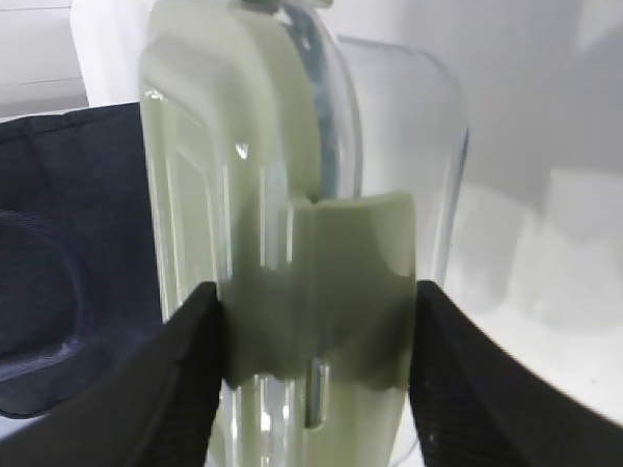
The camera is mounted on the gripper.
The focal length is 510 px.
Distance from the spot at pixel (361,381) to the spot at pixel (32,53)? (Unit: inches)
About 34.7 in.
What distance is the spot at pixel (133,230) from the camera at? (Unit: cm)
Somewhere near 38.9 cm.
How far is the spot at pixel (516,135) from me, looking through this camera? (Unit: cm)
I'd estimate 13.8 cm.
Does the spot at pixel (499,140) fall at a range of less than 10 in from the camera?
Yes.
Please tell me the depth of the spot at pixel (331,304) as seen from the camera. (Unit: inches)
Roughly 3.6 in.
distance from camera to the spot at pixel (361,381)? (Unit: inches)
Close to 4.0 in.
